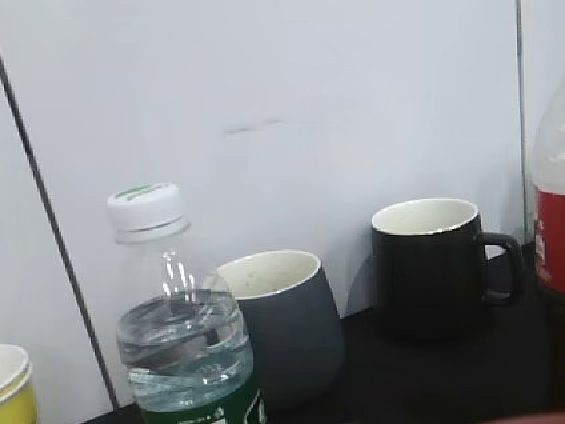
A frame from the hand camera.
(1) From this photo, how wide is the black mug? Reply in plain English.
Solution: It measures about 4.2 in.
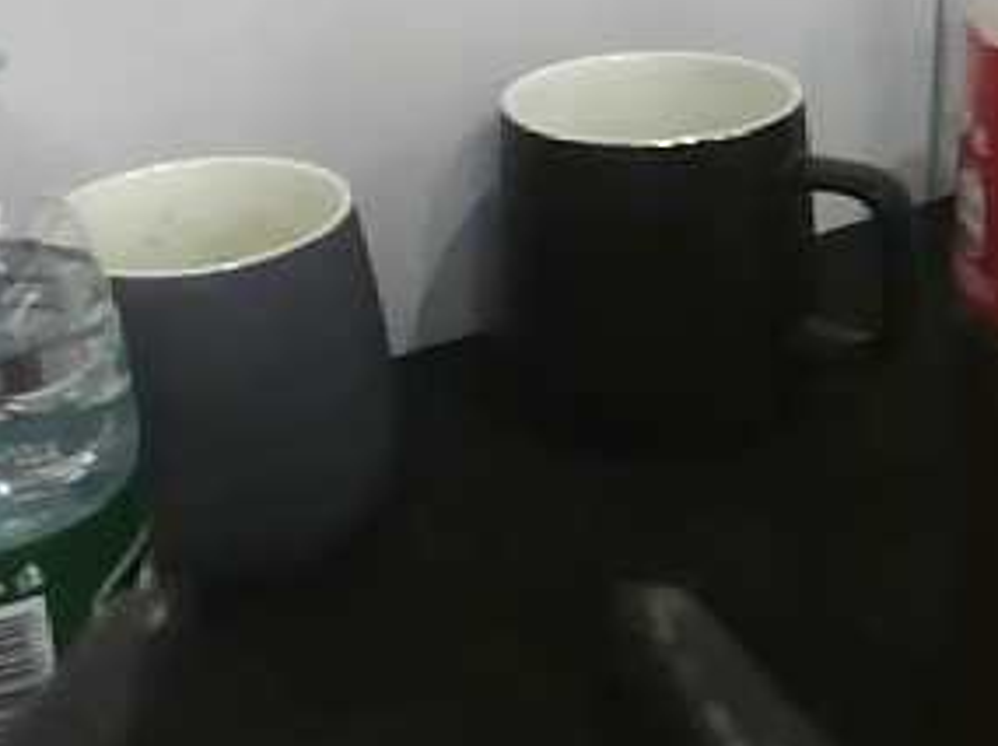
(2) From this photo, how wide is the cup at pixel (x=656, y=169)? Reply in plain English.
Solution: It measures about 4.2 in.
